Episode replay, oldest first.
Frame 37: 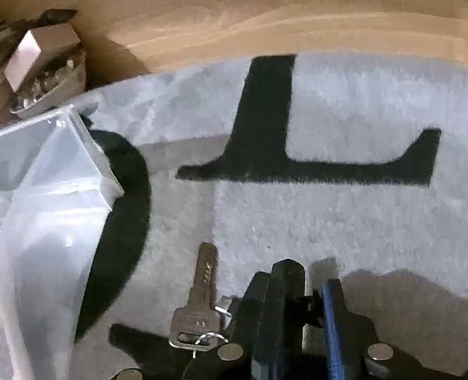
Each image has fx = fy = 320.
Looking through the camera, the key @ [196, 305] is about 6.2 inches away.
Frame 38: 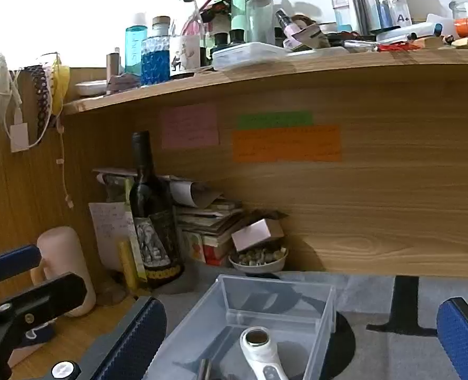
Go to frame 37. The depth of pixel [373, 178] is 7.1 inches.
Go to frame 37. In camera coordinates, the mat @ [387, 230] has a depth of 6.1 inches.
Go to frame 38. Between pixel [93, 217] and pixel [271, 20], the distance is 19.3 inches.
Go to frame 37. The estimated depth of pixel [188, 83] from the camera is 11.4 inches.
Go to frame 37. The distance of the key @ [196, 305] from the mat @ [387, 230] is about 4.2 inches.
